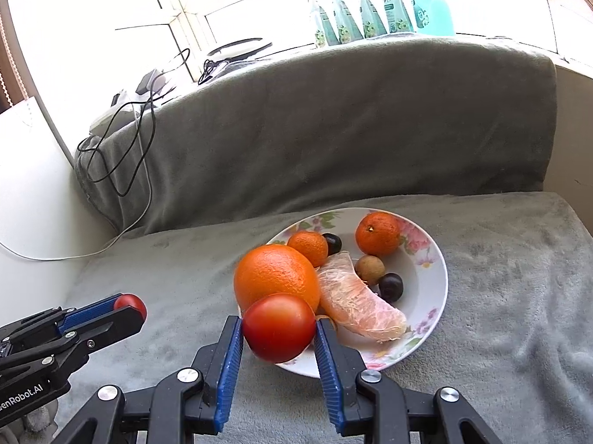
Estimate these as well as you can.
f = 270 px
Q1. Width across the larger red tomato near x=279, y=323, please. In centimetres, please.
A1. 3.1 centimeters.

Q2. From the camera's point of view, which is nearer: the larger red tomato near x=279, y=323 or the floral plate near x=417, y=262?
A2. The larger red tomato.

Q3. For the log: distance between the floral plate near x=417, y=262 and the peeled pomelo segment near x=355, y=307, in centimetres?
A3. 7.4 centimeters.

